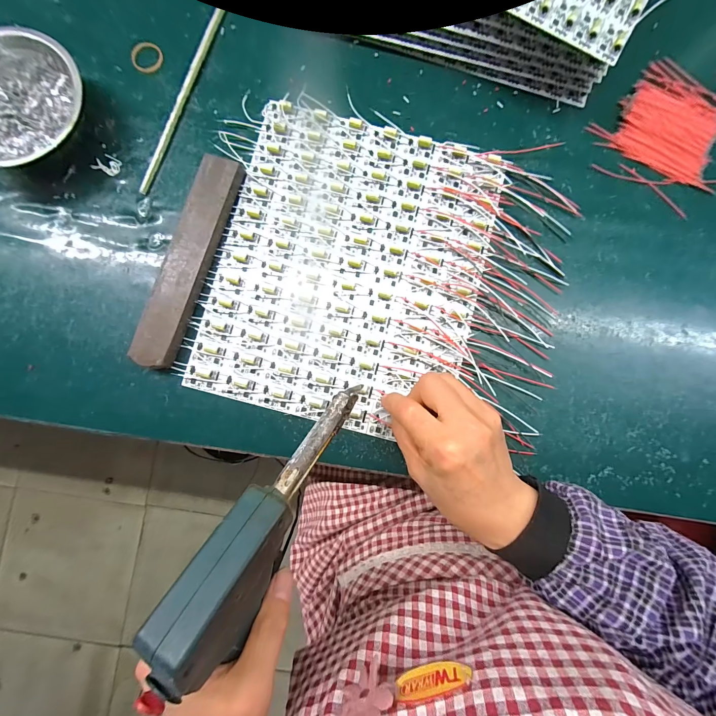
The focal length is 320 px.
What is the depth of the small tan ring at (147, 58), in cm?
32.1
